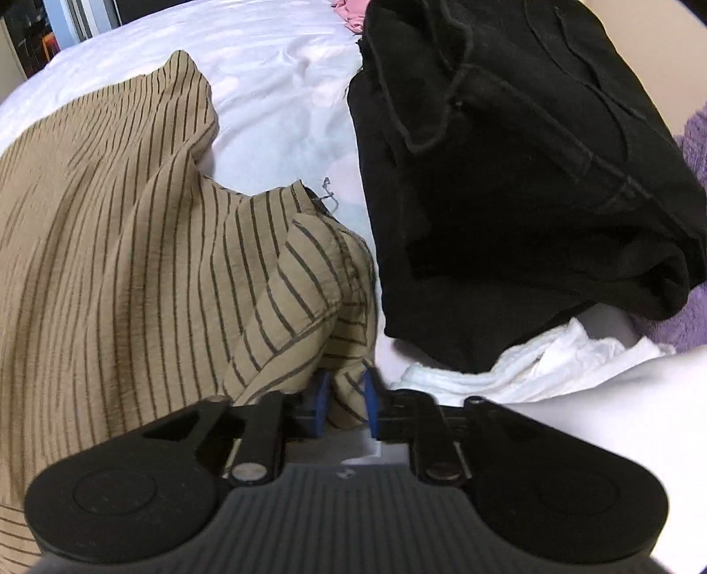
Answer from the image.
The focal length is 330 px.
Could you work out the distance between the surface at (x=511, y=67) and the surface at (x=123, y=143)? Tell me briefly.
approx 37.2 cm
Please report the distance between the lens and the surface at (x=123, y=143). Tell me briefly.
It's roughly 27.1 cm from the lens.
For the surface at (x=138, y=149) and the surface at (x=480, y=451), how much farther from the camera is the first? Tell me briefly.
About 19.6 cm further away.
